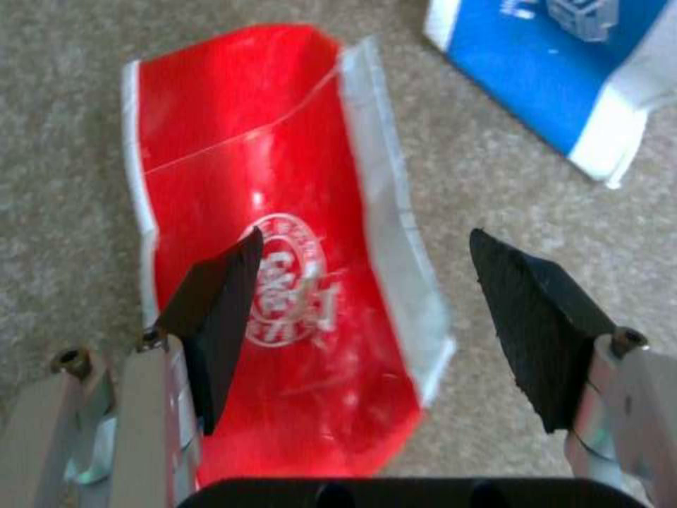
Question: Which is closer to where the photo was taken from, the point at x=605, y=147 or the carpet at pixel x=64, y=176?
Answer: the carpet at pixel x=64, y=176

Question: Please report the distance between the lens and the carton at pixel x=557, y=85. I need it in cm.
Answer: about 17.9 cm

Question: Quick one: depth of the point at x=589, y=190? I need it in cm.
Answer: about 18.6 cm

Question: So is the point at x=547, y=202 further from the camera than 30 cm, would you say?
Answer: no

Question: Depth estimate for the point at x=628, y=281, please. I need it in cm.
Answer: about 17.9 cm

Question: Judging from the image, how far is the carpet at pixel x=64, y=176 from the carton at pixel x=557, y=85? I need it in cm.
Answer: about 24.7 cm

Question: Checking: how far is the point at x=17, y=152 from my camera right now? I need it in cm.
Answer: about 15.5 cm

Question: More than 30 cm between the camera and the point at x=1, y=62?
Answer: no

